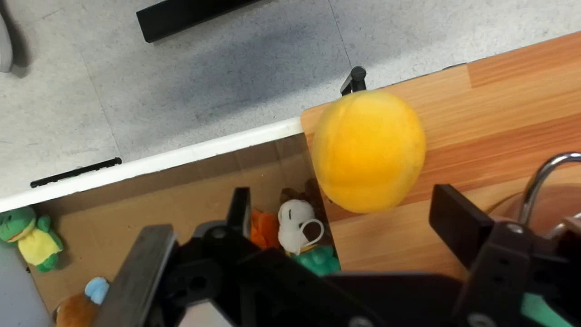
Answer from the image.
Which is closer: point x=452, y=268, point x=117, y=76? point x=452, y=268
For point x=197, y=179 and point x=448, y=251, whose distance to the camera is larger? point x=197, y=179
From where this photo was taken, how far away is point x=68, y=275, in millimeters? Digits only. 358
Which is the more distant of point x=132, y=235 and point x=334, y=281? point x=132, y=235
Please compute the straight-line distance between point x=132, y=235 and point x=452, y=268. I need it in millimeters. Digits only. 296
